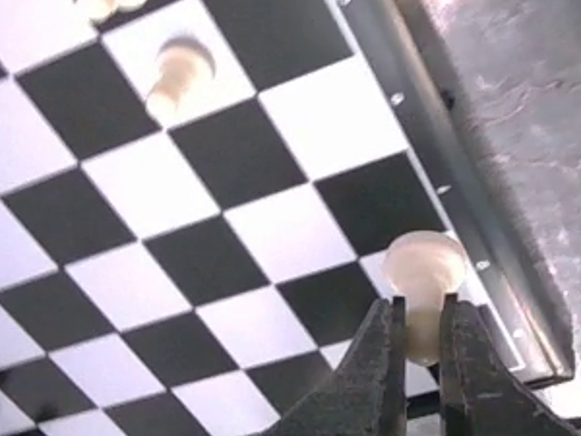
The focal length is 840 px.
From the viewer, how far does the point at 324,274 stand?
0.274 m

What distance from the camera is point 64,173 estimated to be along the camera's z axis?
0.270 metres

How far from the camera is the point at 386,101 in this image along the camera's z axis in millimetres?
231

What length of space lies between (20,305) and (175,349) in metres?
0.055

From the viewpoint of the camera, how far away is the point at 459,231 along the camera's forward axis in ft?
0.830

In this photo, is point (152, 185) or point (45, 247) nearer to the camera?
point (152, 185)

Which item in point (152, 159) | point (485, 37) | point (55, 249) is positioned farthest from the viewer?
point (55, 249)

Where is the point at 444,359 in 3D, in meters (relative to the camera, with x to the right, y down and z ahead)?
(0.020, 0.019, 0.109)

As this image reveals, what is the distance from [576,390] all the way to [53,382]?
0.197 meters

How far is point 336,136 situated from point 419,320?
0.121m

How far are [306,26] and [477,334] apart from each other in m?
0.128

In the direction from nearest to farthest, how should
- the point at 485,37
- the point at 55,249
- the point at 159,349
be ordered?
the point at 485,37, the point at 55,249, the point at 159,349

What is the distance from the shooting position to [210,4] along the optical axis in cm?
22.5

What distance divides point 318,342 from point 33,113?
11.7cm

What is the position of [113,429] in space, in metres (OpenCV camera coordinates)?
(-0.068, 0.083, 0.346)

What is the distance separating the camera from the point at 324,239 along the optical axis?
0.265m

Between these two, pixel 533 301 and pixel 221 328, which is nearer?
pixel 533 301

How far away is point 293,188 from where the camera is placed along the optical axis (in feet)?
0.838

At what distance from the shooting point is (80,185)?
0.272 meters

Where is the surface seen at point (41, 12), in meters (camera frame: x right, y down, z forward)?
(-0.065, -0.055, 0.238)

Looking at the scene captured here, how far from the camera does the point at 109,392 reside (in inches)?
13.04

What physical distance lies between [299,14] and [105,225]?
0.331 ft

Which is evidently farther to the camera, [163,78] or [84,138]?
[84,138]
